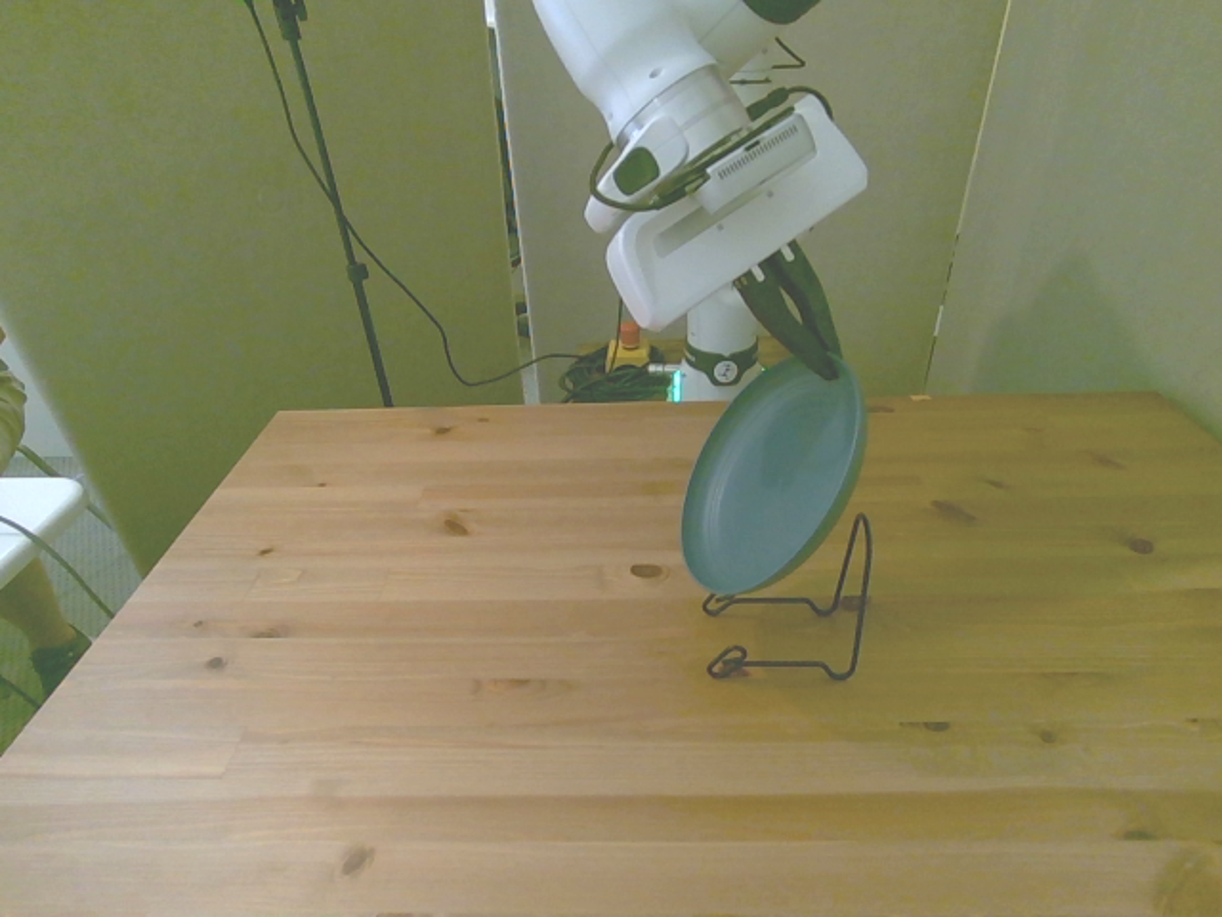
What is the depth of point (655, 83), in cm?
47.6
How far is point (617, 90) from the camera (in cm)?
48.9
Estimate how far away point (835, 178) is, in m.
0.53
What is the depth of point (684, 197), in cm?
50.1
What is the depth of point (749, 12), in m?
0.51
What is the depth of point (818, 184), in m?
0.52
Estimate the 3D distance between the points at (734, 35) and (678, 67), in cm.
8.2
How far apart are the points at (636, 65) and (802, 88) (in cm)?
13.6
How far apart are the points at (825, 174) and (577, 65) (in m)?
0.19
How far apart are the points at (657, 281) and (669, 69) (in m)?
0.13
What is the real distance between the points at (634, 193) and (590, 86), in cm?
8.6
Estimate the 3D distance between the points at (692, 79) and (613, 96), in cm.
5.3
